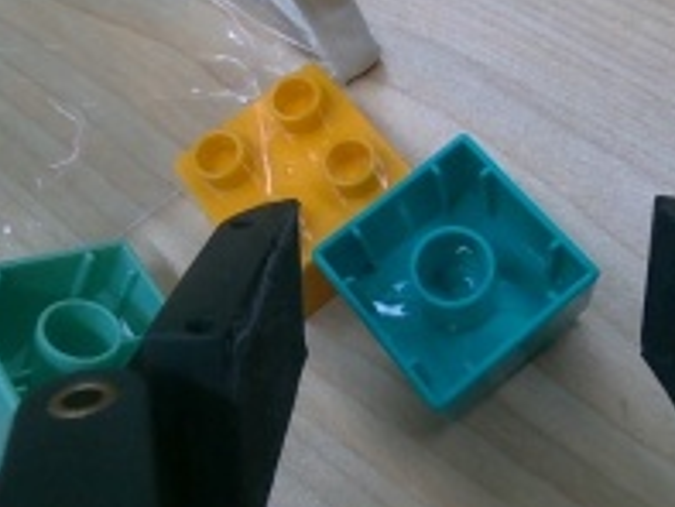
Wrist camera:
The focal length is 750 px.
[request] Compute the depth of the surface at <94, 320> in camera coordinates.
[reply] 13.0 cm
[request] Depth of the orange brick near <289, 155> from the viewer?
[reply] 12.6 cm
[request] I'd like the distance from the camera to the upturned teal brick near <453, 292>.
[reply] 11.6 cm
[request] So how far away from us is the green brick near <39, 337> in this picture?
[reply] 12.2 cm
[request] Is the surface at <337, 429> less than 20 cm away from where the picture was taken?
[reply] yep
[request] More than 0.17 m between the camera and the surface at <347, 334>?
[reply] nope
